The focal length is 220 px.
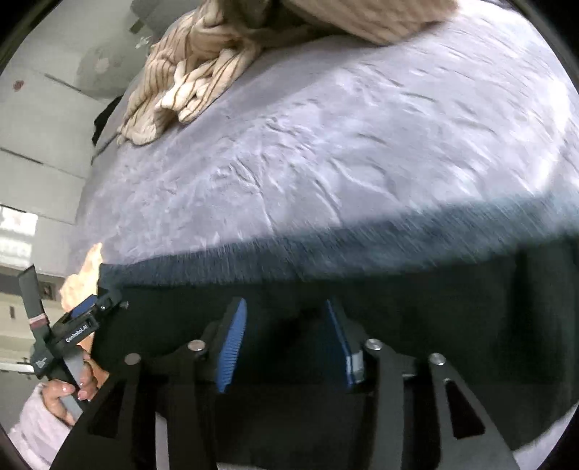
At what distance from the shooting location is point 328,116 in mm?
160

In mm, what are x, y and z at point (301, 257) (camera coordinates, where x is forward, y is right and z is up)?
(145, 11, -7)

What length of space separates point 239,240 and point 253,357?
9.3cm

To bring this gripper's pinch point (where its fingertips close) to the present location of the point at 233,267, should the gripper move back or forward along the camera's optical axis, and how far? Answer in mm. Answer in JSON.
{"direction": "forward", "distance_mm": 36}

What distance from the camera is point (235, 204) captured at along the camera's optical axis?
189mm

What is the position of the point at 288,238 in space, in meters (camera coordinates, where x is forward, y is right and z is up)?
(0.153, 0.003, 0.006)

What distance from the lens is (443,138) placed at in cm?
10.5

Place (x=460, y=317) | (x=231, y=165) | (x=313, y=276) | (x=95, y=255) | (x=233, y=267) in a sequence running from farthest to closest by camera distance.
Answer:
1. (x=95, y=255)
2. (x=231, y=165)
3. (x=233, y=267)
4. (x=313, y=276)
5. (x=460, y=317)

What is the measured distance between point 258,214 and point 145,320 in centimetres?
17.8

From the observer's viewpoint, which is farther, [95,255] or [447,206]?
[95,255]

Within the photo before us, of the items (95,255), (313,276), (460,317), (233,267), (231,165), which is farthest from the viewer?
(95,255)

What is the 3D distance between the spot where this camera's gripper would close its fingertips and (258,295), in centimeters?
3.2

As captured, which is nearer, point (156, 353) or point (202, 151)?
point (156, 353)

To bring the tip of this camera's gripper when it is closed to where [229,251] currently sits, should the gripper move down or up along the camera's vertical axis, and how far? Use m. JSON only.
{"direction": "up", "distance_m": 0.033}

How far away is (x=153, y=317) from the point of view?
0.20 metres

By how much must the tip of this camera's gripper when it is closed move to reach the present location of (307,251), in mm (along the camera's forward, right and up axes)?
(14, 14, 34)

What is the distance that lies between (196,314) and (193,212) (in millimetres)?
104

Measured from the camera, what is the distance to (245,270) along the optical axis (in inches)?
6.38

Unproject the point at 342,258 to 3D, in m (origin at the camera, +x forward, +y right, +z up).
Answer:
(0.133, 0.035, -0.007)

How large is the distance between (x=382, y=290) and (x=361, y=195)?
6.1 cm

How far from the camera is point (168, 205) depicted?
23.8cm

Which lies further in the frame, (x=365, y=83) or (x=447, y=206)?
(x=365, y=83)

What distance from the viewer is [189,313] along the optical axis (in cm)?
18.0

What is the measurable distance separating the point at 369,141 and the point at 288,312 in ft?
0.42

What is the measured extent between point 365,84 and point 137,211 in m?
0.33

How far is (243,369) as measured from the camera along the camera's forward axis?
0.14 m

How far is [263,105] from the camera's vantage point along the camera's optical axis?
0.654ft
